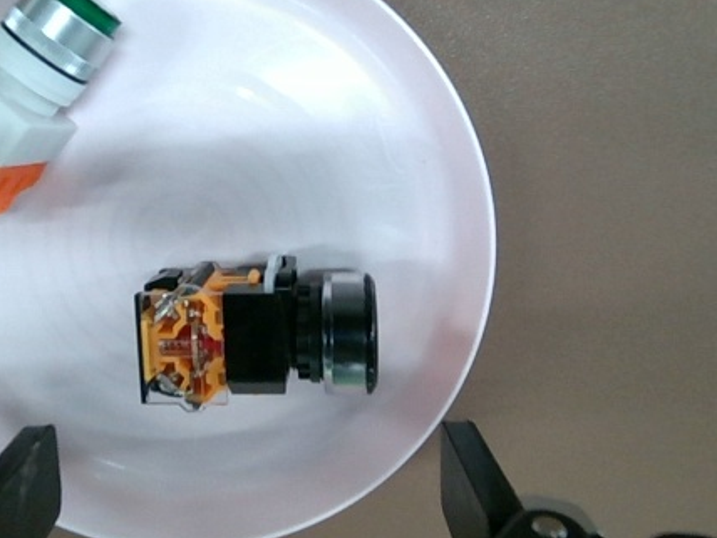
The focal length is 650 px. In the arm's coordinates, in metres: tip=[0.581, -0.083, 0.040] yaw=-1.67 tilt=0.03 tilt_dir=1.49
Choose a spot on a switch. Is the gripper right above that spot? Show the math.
Switch: pixel (253, 336)
Going straight down, the gripper lands at: (255, 399)
Offset right in the image ~ 0.001 m
Offset up in the image ~ 0.020 m
Image right, in the arm's axes = (cos(yaw), sin(yaw)) = (cos(-1.67), sin(-1.67)) = (-0.099, -0.995)
Image up, in the arm's axes = (-sin(yaw), cos(yaw)) = (0.995, -0.099)
Move = offset right * image right + offset up * image up = 0.001 * (-0.099, -0.995) + 0.020 * (0.995, -0.099) = (0.020, -0.003) m
Target = tip + move = (0.581, -0.083) + (0.020, -0.003) = (0.601, -0.086) m
Length of the move = sqrt(0.020**2 + (-0.003)**2) = 0.02022 m
Lined up (within 0.02 m)? 0.02022 >= 0.02, so no
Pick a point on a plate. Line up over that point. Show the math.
Plate: pixel (253, 131)
Going straight down, the gripper lands at: (255, 399)
Offset right in the image ~ 0.000 m
Offset up in the image ~ 0.075 m
Image right, in the arm's axes = (cos(yaw), sin(yaw)) = (cos(-1.67), sin(-1.67)) = (-0.099, -0.995)
Image up, in the arm's axes = (-sin(yaw), cos(yaw)) = (0.995, -0.099)
Move = offset right * image right + offset up * image up = 0.000 * (-0.099, -0.995) + 0.075 * (0.995, -0.099) = (0.075, -0.007) m
Target = tip + move = (0.581, -0.083) + (0.075, -0.007) = (0.656, -0.090) m
Length of the move = sqrt(0.075**2 + (-0.007)**2) = 0.075 m
Lined up before the move (within 0.02 m)? 0.075 >= 0.02, so no
